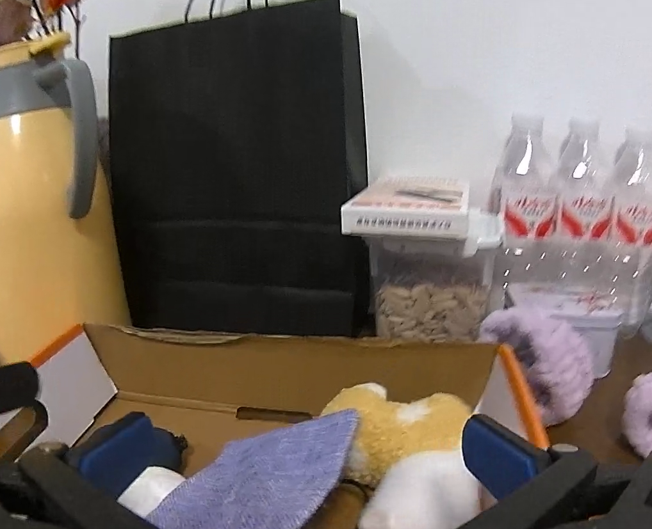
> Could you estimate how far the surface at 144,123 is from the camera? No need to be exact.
That's 44 centimetres.
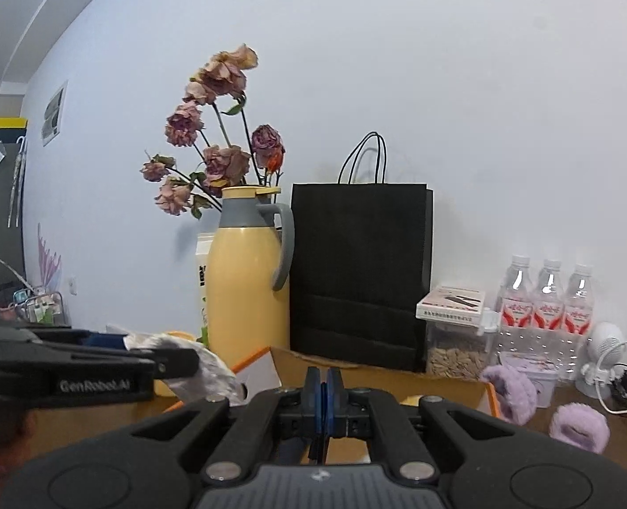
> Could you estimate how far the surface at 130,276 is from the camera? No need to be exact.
That's 105 centimetres.
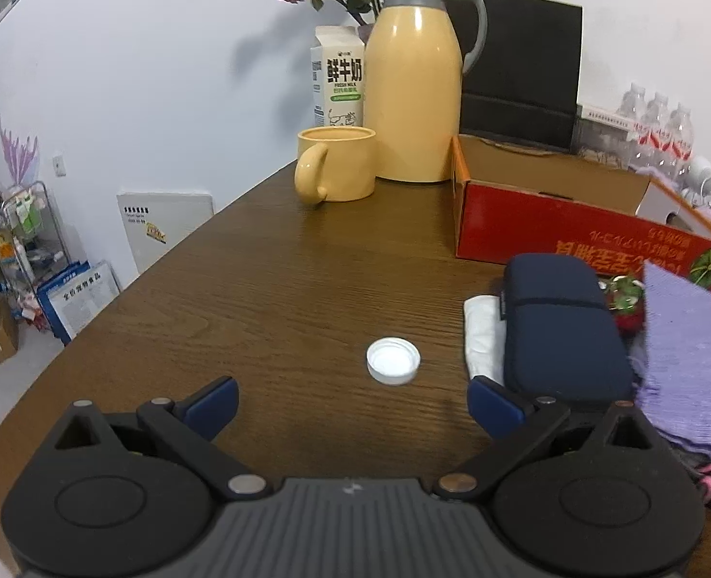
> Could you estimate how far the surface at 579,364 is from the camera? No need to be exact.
That's 15 centimetres.
